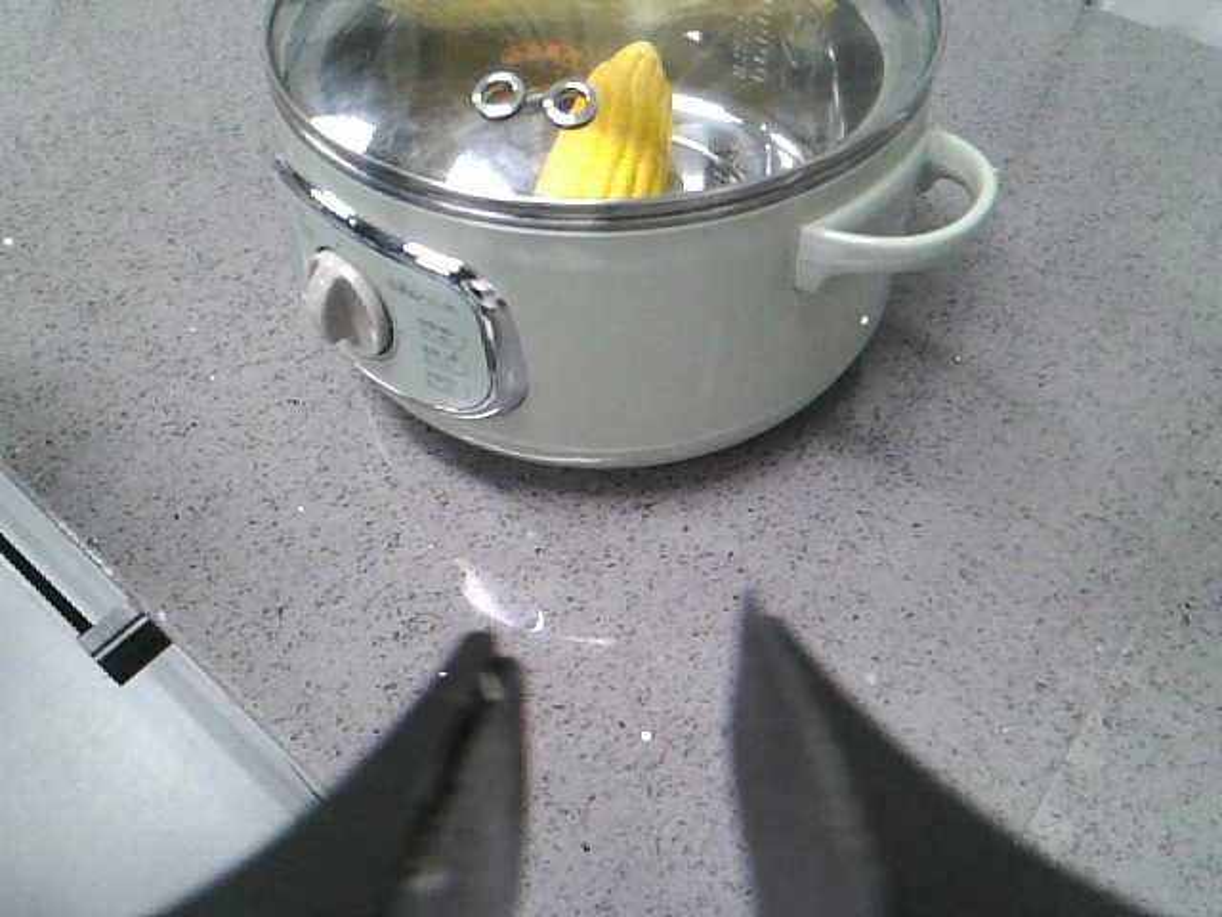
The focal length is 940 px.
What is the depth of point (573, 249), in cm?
27.6
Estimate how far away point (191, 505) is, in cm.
37.5
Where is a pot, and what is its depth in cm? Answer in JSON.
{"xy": [558, 323], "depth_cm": 29.7}
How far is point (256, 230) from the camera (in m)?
0.48
